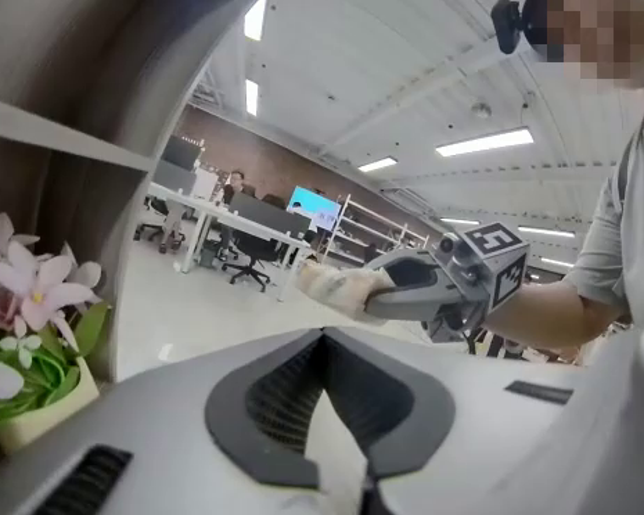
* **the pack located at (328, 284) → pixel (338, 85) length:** 3.04 m
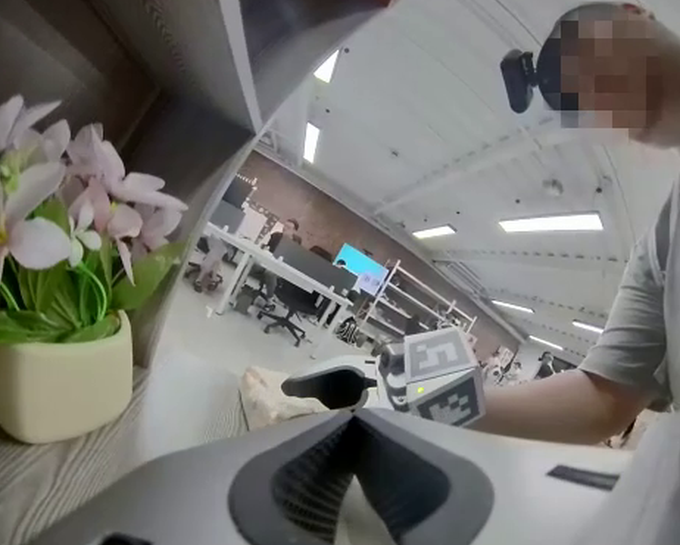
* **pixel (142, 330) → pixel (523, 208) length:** 3.42 m
